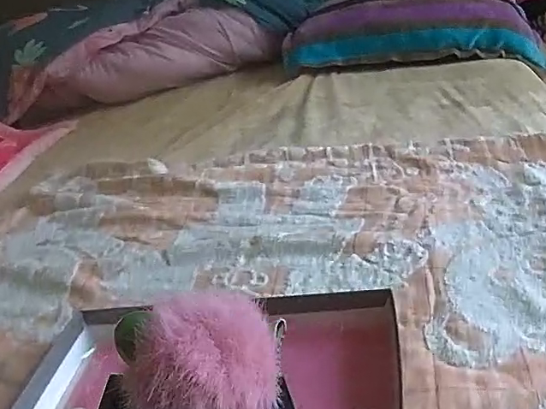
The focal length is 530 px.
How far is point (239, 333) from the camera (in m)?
0.104
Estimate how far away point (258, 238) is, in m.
0.600
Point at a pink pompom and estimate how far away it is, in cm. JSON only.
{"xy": [202, 375], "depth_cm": 9.7}
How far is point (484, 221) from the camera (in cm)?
52.1
